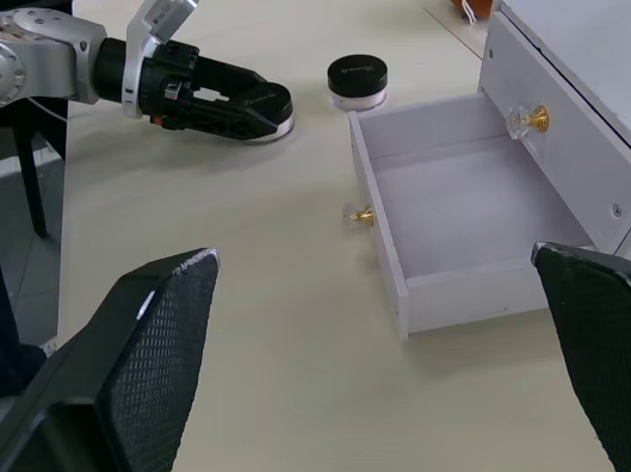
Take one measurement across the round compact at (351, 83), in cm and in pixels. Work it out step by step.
Real size ≈ 5.1 cm
Opposite edges: (328, 83), (387, 83)
Size in the image = 387 − 328 = 59 px
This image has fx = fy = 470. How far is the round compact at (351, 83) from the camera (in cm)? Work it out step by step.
Distance from the camera = focal length × real size / size in the image = 470 × 5.1 / 59 = 40.6 cm
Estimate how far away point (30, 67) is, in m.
0.33
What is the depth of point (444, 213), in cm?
31.6
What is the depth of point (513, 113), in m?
0.25
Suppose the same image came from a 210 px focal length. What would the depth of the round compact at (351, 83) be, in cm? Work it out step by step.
Distance from the camera = focal length × real size / size in the image = 210 × 5.1 / 59 = 18.2 cm
